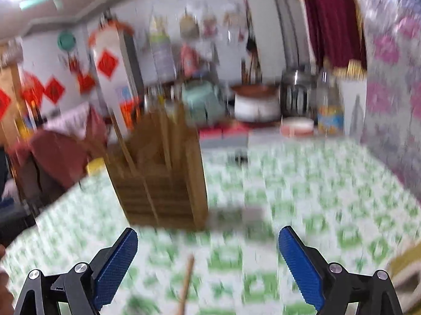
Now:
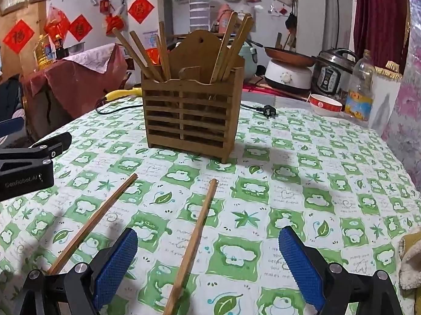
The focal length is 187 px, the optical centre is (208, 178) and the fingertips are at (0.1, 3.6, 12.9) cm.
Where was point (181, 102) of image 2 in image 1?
[146, 185]
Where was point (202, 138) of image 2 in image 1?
[174, 214]
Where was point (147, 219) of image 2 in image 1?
[140, 303]
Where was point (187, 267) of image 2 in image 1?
out of view
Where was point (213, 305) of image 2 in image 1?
out of view
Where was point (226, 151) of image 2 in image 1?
[198, 223]
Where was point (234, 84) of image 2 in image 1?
[187, 160]
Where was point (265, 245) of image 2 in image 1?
[241, 311]
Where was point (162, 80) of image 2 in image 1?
[125, 166]
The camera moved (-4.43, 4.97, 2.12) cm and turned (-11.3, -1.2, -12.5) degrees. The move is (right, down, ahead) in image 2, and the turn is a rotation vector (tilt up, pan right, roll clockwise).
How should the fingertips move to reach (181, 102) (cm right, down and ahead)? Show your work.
In image 1: (146, 185)
Lens distortion: too large to triangulate
Depth ≈ 24.9 cm
Right of the camera ≈ -3.9 cm
Down from the camera ≈ -10.8 cm
Offset = (right, down, depth) - fingertips = (-3.9, -10.8, 24.9) - (0.1, 3.6, 12.9) = (-4.0, -14.4, 12.0) cm
Would the fingertips close on that exact spot? no
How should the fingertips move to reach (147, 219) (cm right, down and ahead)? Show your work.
In image 1: (140, 303)
Lens distortion: too large to triangulate
Depth ≈ 19.0 cm
Right of the camera ≈ -6.5 cm
Down from the camera ≈ 4.5 cm
Offset = (right, down, depth) - fingertips = (-6.5, 4.5, 19.0) - (0.1, 3.6, 12.9) = (-6.6, 0.9, 6.1) cm
Would the fingertips close on that exact spot? no
